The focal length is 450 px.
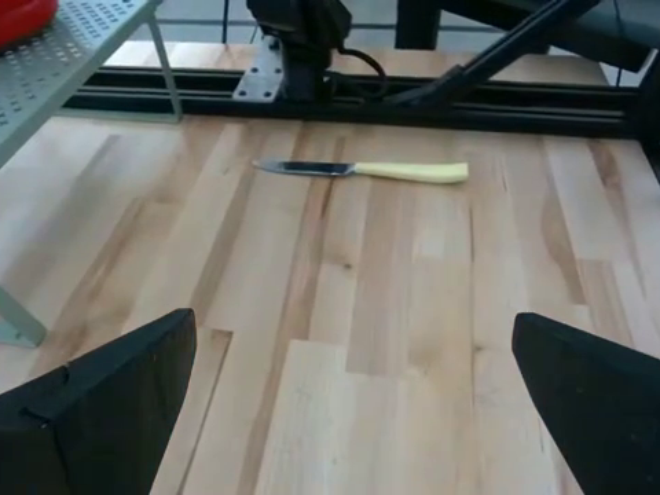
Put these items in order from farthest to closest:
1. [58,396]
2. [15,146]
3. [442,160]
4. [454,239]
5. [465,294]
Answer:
[442,160] > [454,239] > [465,294] > [15,146] > [58,396]

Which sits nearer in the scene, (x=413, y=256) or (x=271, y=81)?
(x=413, y=256)

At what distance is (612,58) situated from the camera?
0.54 meters

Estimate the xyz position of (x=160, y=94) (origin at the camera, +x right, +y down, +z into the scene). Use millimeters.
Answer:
(-203, -183, 525)

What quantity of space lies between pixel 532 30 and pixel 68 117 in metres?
0.52

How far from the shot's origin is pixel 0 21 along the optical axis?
32.7cm

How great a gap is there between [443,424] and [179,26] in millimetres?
2917

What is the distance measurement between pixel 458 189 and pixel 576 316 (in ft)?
0.52

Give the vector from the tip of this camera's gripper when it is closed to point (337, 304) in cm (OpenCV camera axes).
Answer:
(-0.1, 2.5, 24.0)

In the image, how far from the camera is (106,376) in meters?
0.07

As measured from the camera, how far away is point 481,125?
48.7cm

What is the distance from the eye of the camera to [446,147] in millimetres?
475

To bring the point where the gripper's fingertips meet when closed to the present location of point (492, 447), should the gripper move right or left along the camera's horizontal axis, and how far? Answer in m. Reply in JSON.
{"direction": "right", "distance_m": 0.095}

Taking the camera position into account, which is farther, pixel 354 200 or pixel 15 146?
pixel 354 200

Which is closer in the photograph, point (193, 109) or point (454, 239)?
point (454, 239)

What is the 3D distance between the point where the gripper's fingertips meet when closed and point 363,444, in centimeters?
20.1

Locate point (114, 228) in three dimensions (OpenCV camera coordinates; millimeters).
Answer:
(-201, -17, 408)

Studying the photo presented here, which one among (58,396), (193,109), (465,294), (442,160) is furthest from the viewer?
(193,109)

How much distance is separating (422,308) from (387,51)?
0.41m

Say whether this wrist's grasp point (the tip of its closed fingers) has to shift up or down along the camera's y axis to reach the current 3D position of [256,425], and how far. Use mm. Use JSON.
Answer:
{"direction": "down", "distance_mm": 97}

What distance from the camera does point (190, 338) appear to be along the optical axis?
10.3 centimetres

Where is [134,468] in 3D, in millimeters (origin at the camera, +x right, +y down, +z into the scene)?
(-35, 39, 77)

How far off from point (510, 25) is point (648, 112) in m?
0.23

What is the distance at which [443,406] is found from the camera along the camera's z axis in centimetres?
29.6

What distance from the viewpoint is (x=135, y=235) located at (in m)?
0.40

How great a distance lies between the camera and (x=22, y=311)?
0.31 meters

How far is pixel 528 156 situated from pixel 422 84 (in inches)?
5.74
